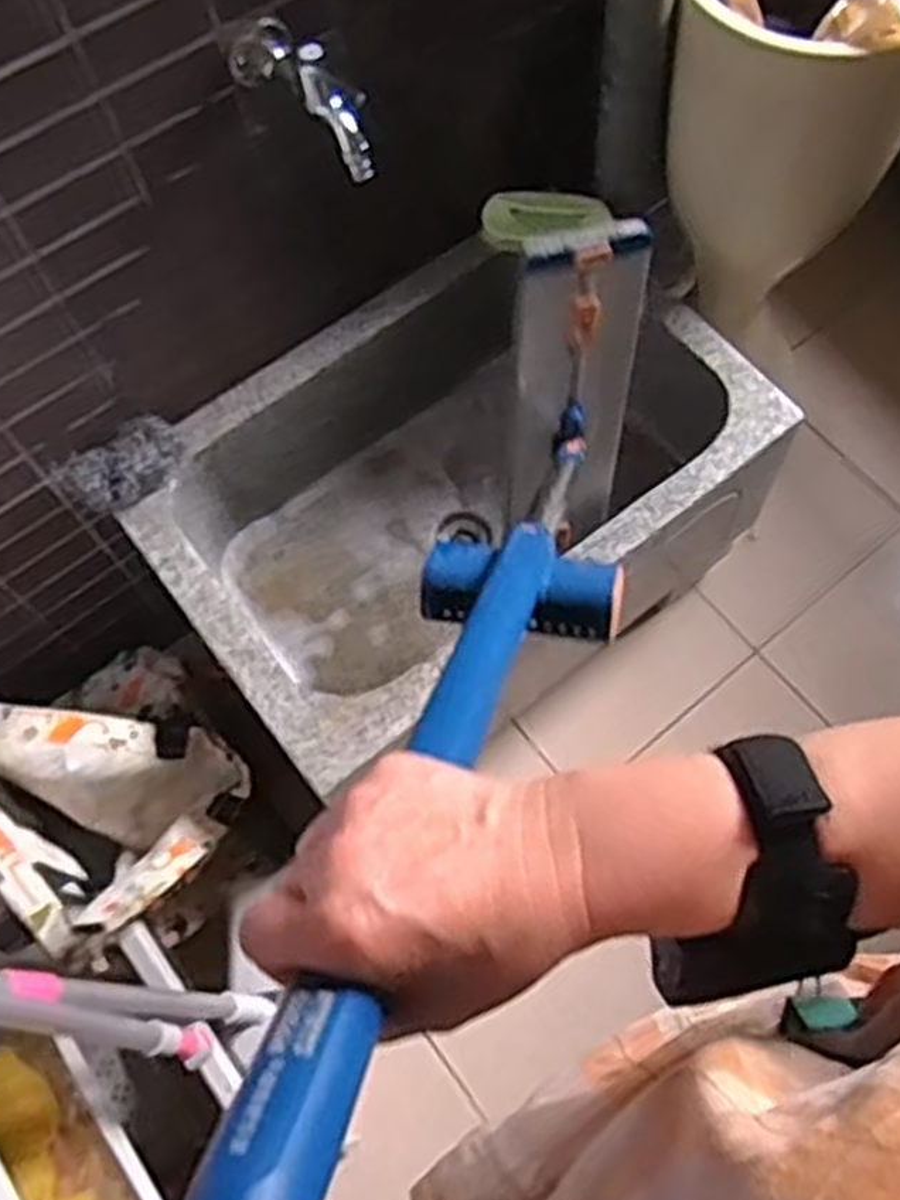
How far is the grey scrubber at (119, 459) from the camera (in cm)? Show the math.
Endpoints: (68, 499), (177, 434)
Physical size ≈ 12.1 cm
Size in pixels = sqrt((177 - 68)^2 + (499 - 434)^2) = 127 px
Focal length ≈ 1060 px
Depth = focal length * physical size / size in pixels = 1060 * 12.1 / 127 = 101.0 cm
